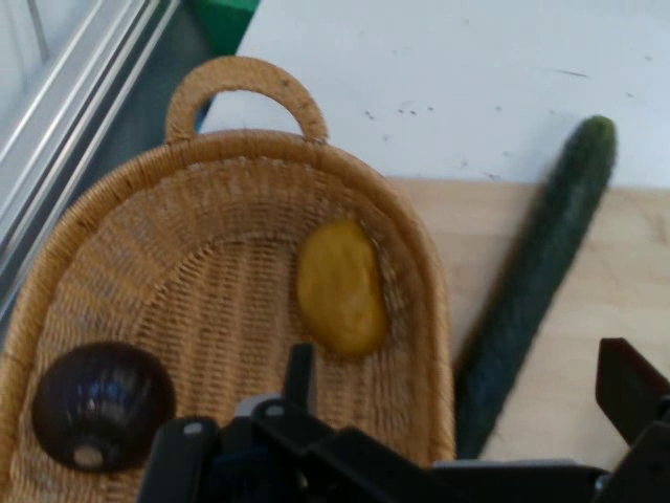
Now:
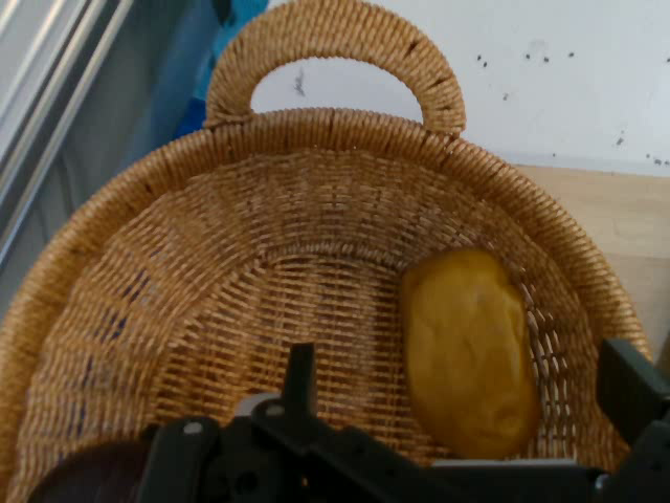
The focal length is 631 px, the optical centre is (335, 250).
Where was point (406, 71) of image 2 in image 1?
[283, 98]
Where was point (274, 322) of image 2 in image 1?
[218, 284]
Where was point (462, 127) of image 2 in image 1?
[326, 136]
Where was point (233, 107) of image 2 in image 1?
[182, 128]
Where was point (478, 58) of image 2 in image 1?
[367, 113]
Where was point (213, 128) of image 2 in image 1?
[169, 143]
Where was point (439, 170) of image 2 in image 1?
[317, 167]
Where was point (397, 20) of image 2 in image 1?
[275, 69]
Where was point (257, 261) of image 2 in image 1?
[207, 245]
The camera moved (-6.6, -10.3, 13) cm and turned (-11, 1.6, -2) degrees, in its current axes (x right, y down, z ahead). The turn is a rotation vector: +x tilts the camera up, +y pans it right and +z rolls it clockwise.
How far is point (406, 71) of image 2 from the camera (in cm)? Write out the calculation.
In image 1: (283, 98)
Lens distortion: small
Without the rotation = (283, 98) rotated by (11, -1.6, 2) degrees = (269, -41)
Disparity in x = 269 - 406 = -137 px
Pixels from centre = 269 - 335 = -66 px
Depth = (focal length · move right - pixels from centre · move ahead) / disparity = (631 · (-6.6) - (-66) · 13) / (-137) = (-4164.6 - (-858)) / (-137) = -3306.6 / (-137) = 24.1 cm
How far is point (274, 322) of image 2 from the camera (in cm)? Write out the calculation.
In image 1: (218, 284)
Lens distortion: small
Without the rotation = (218, 284) rotated by (11, -1.6, 2) degrees = (200, 158)
Disparity in y = 158 - 322 = -164 px
Pixels from centre = 158 - 250 = -92 px
Depth = (focal length · move down - pixels from centre · move ahead) / disparity = (631 · (-10.3) - (-92) · 13) / (-164) = (-6499.3 - (-1196)) / (-164) = -5303.3 / (-164) = 32.3 cm
